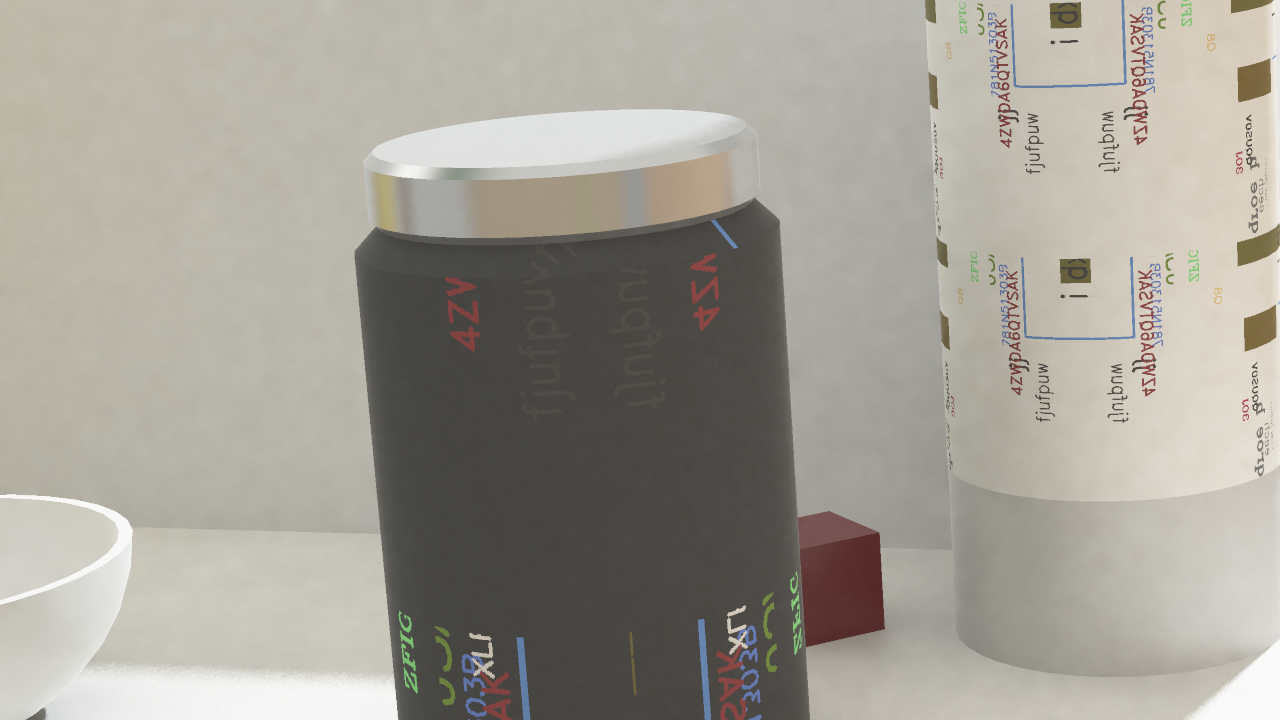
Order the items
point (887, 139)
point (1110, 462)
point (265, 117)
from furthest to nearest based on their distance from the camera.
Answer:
point (265, 117)
point (887, 139)
point (1110, 462)

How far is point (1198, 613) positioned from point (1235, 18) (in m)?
0.129

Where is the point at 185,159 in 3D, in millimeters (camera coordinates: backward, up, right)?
(-769, 55, -124)

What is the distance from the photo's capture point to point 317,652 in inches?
26.67

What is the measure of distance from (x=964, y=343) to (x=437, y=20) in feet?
0.612

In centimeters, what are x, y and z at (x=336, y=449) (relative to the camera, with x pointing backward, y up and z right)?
(-77.5, -2.5, -8.3)

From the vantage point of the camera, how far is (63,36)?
77.3 centimetres

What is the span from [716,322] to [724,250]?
0.045 feet

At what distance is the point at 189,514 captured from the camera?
79.5 centimetres

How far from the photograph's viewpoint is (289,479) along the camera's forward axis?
0.782 metres

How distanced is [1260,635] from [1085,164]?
0.116 m

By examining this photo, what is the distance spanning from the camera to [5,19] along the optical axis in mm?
778

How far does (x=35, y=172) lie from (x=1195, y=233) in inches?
13.45

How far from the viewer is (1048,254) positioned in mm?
603

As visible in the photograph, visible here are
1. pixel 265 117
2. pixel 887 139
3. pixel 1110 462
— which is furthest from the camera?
pixel 265 117

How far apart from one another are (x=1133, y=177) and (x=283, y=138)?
258 mm

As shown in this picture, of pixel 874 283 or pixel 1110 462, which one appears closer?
pixel 1110 462

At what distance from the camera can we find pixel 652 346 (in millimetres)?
532

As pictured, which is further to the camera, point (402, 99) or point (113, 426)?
point (113, 426)

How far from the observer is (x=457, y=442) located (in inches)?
21.23

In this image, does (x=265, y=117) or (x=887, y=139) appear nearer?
(x=887, y=139)

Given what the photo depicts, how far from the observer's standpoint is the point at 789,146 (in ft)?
2.338

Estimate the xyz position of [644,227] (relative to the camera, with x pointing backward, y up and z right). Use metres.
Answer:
(-0.531, 0.025, 0.001)
